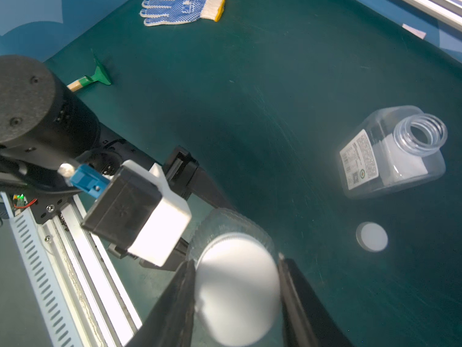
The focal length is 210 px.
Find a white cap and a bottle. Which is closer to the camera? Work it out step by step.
White cap: at (237, 273), depth ≈ 8.5 cm
Bottle: at (391, 157), depth ≈ 22.1 cm
Compare the depths: 8.5 < 22.1
Closer to the camera: white cap
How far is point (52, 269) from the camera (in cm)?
36.6
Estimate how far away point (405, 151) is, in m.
0.214
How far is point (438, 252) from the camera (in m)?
0.306
